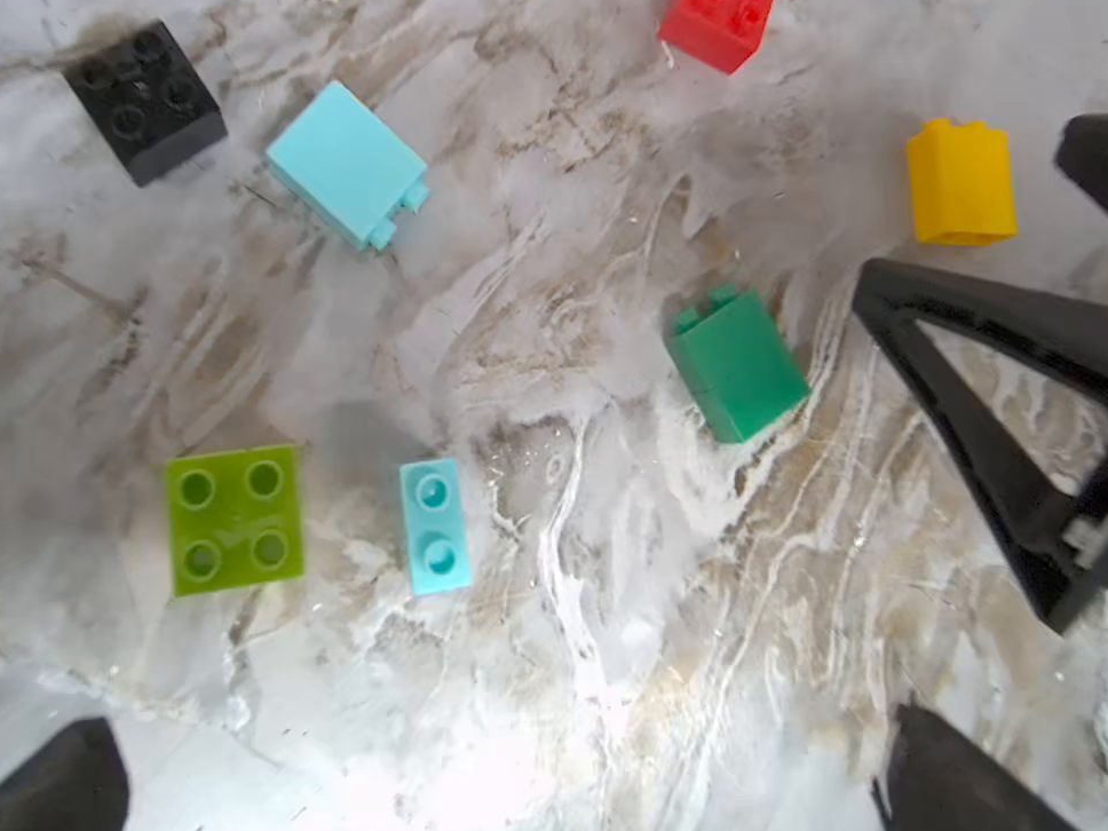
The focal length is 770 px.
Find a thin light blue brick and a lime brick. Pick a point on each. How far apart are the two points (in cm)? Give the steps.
Thin light blue brick: pixel (436, 524), depth ≈ 20.4 cm
Lime brick: pixel (238, 519), depth ≈ 19.3 cm
Gap across the image ≈ 4.9 cm
Depth gap = 20.4 − 19.3 = 1.1 cm
Total distance = √(gap across the image² + depth gap²) = √(4.9² + 1.1²) = 5.0 cm
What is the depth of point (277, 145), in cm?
23.3
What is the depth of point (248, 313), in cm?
23.8
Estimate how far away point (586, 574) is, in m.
0.249
